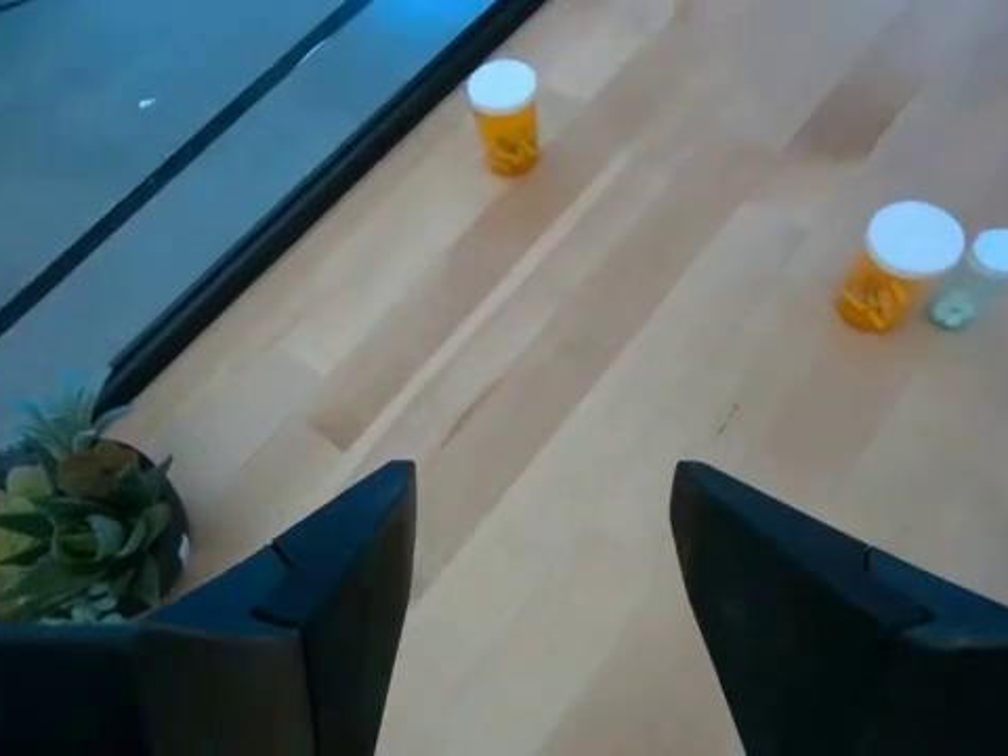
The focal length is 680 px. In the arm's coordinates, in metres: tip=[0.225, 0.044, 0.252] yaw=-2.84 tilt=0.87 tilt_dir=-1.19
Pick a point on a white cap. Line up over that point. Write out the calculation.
White cap: at (916, 234)
Where the gripper would land: (552, 683)
Error right in the image ≈ 0.198 m
Error up in the image ≈ 0.202 m
Image right, in the arm's axes = (cos(yaw), sin(yaw)) = (cos(-2.84), sin(-2.84)) = (-0.955, -0.297)
Image up, in the arm's axes = (-sin(yaw), cos(yaw)) = (0.297, -0.955)
Move = error right * image right + error up * image up = 0.198 * (-0.955, -0.297) + 0.202 * (0.297, -0.955) = (-0.129, -0.252) m
New position = tip + move = (0.225, 0.044) + (-0.129, -0.252) = (0.096, -0.208) m
Length of the move = sqrt((-0.129)^2 + (-0.252)^2) = 0.283 m
Lined up before the move (within 0.02 m)? 0.283 >= 0.02, so no
